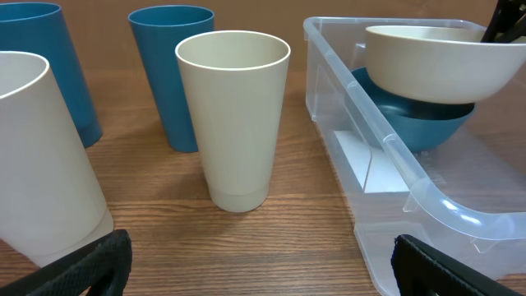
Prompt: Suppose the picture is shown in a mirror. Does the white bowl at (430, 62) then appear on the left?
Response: Yes.

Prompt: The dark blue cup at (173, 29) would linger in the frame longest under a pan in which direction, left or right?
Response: Left.

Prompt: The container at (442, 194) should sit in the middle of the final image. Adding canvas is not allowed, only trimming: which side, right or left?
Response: Left.

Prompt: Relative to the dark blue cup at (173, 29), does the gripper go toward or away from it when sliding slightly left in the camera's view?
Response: Toward.

